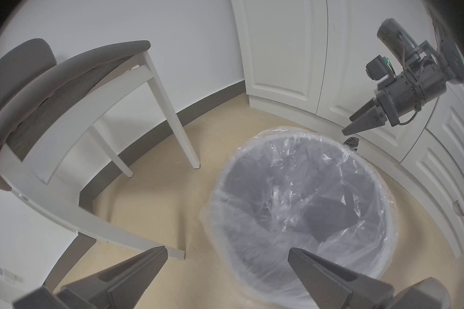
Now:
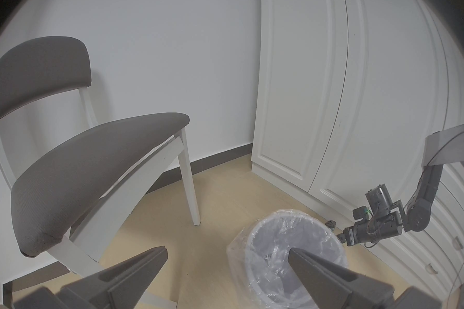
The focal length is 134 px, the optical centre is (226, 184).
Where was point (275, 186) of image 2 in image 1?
[279, 116]
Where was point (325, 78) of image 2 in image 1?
out of view
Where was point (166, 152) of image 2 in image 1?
[128, 77]
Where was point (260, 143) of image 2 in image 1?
[251, 70]
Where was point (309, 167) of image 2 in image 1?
[312, 83]
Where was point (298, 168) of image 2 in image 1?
[299, 87]
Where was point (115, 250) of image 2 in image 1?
[122, 214]
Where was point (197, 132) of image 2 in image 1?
[179, 76]
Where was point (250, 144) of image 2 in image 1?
[244, 80]
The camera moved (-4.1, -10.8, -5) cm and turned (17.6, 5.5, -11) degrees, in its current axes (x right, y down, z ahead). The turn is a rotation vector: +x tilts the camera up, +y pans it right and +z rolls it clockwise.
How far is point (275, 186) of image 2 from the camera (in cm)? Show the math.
In image 1: (279, 116)
Lens distortion: too large to triangulate
Depth ≈ 78.7 cm
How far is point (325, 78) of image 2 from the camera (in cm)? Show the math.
In image 1: out of view, so can't triangulate
Depth ≈ 34.2 cm
